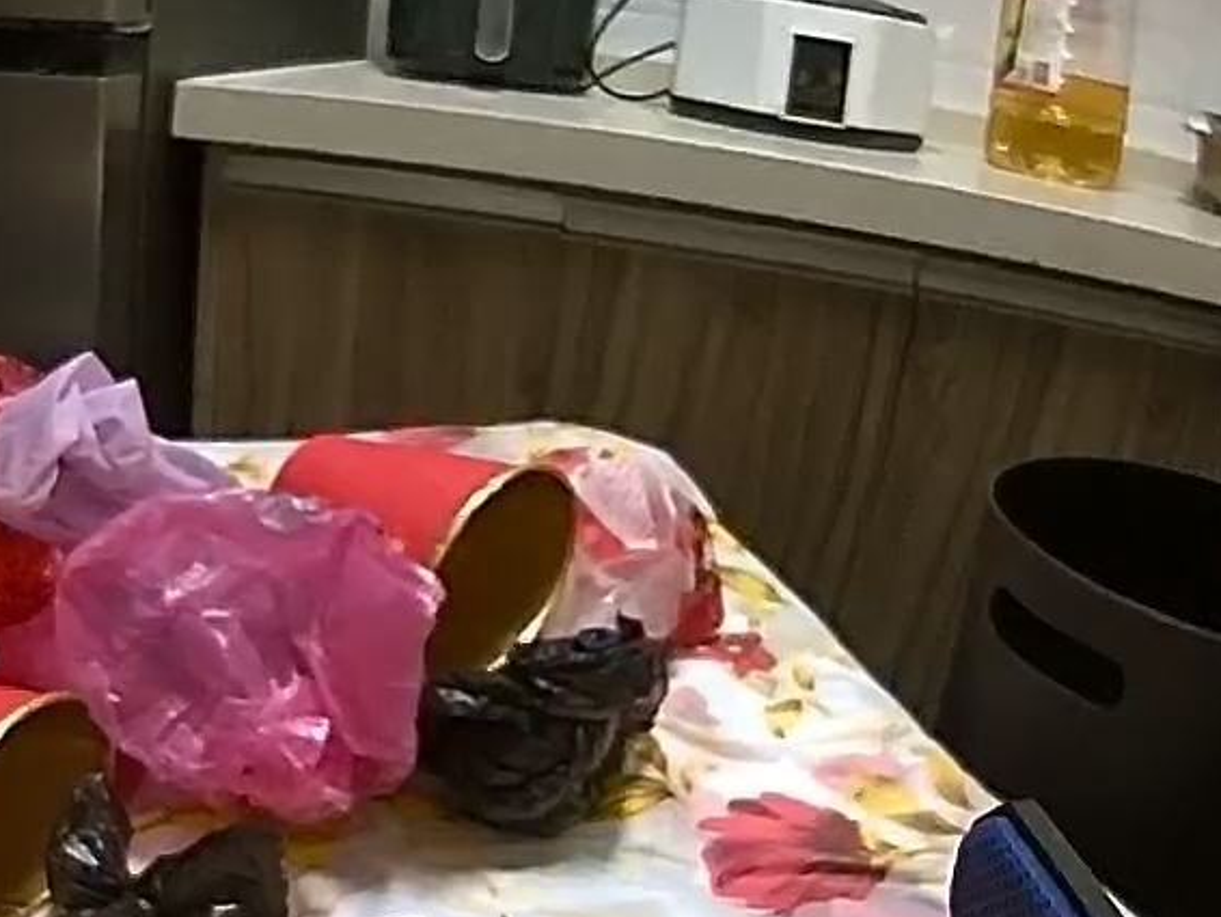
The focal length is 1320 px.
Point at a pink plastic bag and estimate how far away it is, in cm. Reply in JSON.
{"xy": [238, 637], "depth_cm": 35.0}
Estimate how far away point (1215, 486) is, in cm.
59.0
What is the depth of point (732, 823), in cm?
41.7
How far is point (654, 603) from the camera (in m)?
0.503
